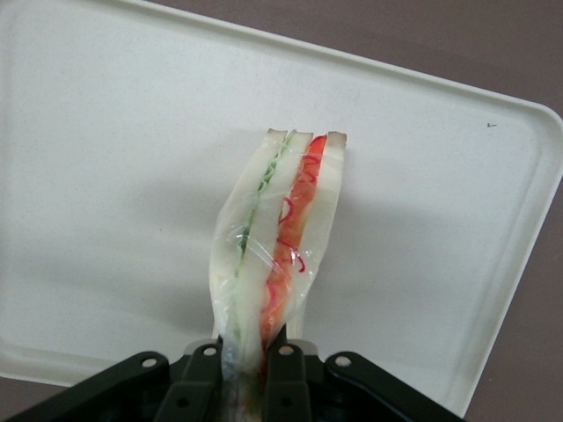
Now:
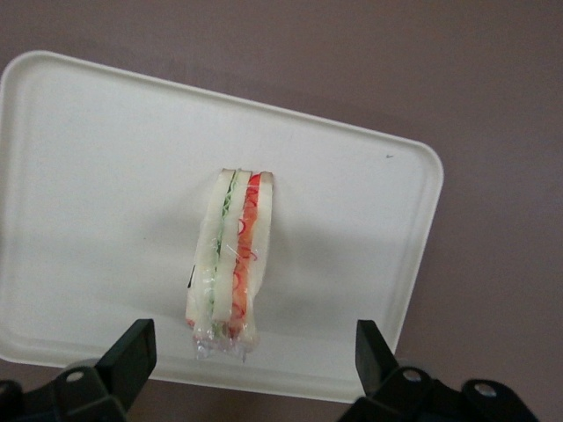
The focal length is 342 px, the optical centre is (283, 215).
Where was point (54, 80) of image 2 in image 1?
[37, 13]
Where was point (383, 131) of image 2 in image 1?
[486, 88]
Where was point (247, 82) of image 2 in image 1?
[300, 16]
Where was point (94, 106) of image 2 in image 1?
[93, 51]
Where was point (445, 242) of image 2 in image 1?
[558, 242]
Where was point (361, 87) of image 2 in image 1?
[461, 24]
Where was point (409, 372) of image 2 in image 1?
on the gripper
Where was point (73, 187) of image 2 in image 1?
[69, 162]
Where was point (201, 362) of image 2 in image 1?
hidden
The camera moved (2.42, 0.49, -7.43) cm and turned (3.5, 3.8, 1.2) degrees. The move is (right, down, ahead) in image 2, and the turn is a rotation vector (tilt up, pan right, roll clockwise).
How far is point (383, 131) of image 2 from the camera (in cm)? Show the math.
Same point in image 1: (486, 88)
Lens distortion: small
With the camera's turn undone = (486, 88) rotated by (-3.5, -3.8, -1.2) degrees = (450, 112)
Disparity in x = 450 - 383 = 67 px
Pixels from centre = 450 - 283 = 167 px
Depth = (focal length * move right - pixels from centre * move ahead) / disparity = (342 * 2.42 - 167 * (-7.43)) / 67 = (827.64 - (-1240.81)) / 67 = 2068.45 / 67 = 30.9 cm
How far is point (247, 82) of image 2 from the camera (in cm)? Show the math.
Same point in image 1: (300, 16)
Lens distortion: small
With the camera's turn undone = (300, 16) rotated by (-3.5, -3.8, -1.2) degrees = (273, 43)
Disparity in y = 43 - 82 = -39 px
Pixels from centre = 43 - 215 = -172 px
Depth = (focal length * move down - pixels from centre * move ahead) / disparity = (342 * 0.49 - (-172) * (-7.43)) / (-39) = (167.58 - 1277.96) / (-39) = -1110.38 / (-39) = 28.5 cm
